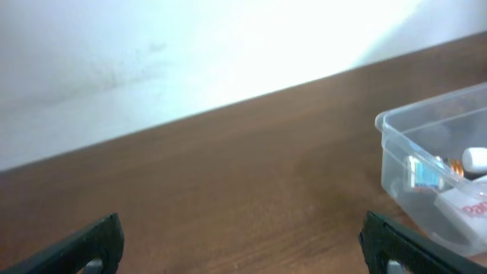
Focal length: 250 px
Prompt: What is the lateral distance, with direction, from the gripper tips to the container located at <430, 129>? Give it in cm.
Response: Right 22.5 cm.

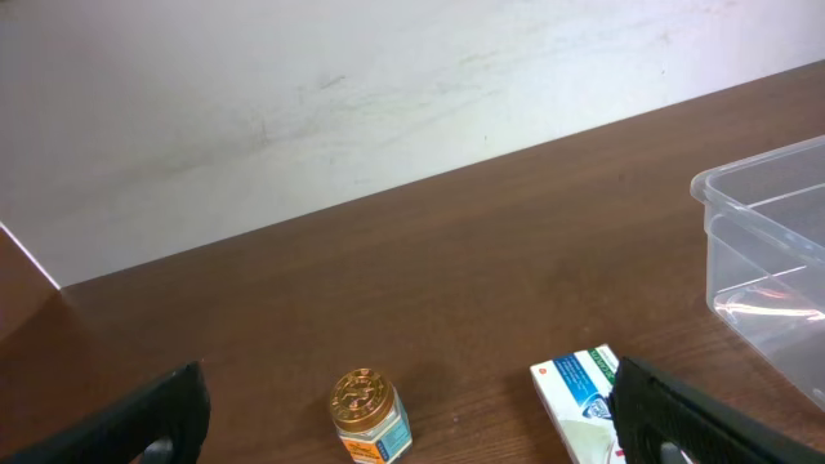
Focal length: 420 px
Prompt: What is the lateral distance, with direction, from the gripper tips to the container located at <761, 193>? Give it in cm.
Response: Right 22.8 cm.

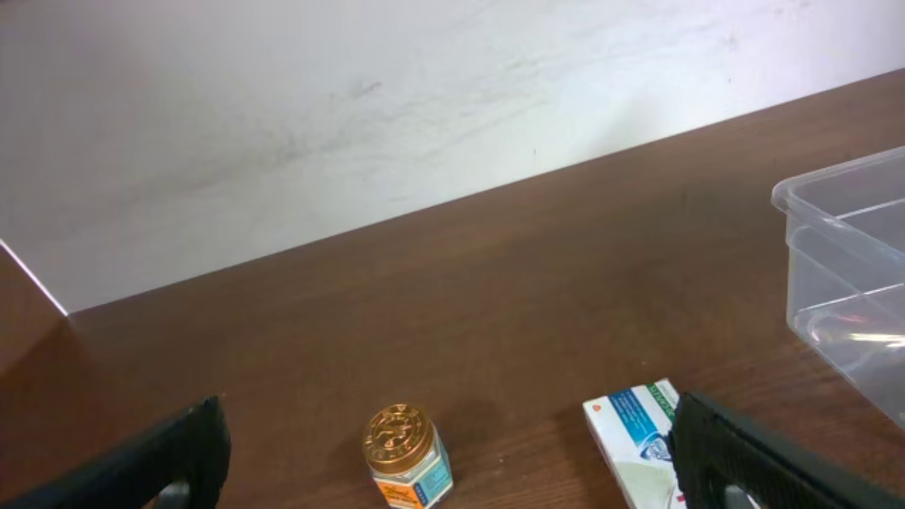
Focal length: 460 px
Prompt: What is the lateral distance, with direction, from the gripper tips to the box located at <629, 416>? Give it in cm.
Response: Right 9.5 cm.

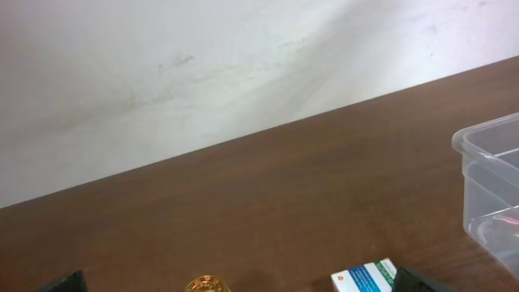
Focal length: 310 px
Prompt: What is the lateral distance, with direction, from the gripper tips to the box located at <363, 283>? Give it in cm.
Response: Right 9.5 cm.

